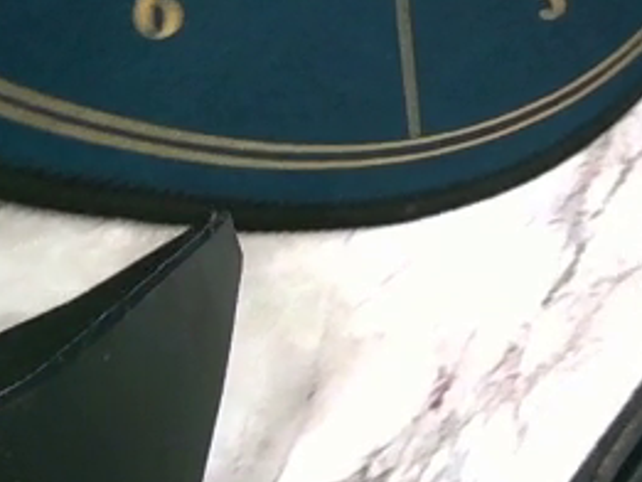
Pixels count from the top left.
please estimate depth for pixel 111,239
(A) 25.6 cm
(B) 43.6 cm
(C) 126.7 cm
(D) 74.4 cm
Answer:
(A) 25.6 cm
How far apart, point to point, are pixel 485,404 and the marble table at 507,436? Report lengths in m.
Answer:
0.017 m
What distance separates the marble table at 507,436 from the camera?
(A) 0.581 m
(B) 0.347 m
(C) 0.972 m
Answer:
(B) 0.347 m
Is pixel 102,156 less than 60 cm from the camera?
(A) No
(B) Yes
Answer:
(B) Yes
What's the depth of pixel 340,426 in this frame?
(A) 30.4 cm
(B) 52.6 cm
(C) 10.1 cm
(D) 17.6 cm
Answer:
(A) 30.4 cm
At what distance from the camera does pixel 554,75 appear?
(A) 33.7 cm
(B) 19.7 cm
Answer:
(A) 33.7 cm
